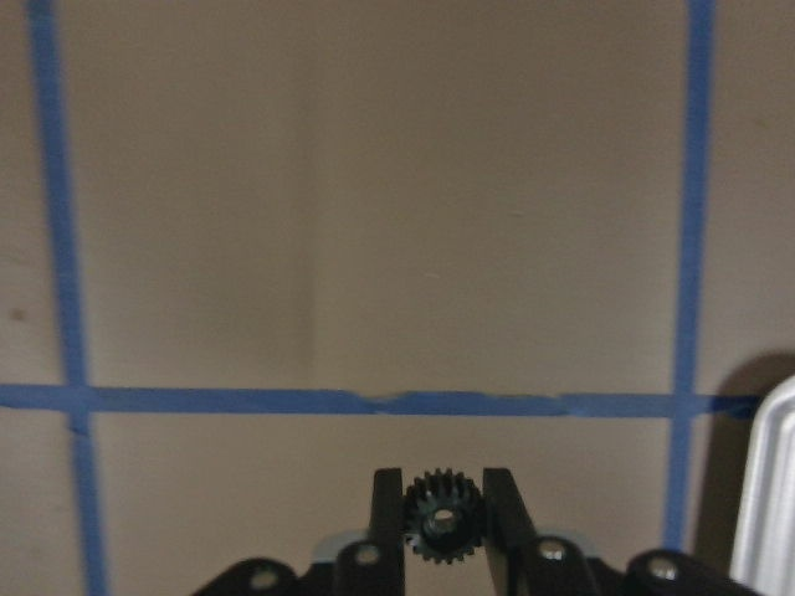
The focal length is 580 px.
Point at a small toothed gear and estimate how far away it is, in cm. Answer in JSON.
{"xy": [442, 502], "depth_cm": 13.9}
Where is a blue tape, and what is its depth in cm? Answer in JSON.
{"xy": [683, 396], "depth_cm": 23.5}
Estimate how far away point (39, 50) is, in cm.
20.2
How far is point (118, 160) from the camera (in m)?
0.21
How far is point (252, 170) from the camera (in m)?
0.21
